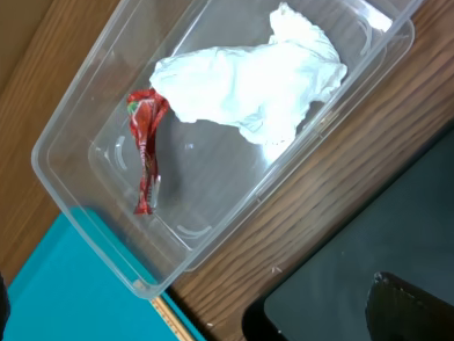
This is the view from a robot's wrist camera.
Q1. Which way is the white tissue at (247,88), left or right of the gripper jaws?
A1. right

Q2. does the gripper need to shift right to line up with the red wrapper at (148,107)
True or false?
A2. False.

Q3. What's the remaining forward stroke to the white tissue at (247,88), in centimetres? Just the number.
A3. 25.9

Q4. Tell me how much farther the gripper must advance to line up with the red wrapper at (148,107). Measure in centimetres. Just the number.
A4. 30.8

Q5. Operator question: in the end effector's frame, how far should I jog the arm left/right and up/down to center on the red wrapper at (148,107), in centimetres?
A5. 4.1 left, 5.0 down

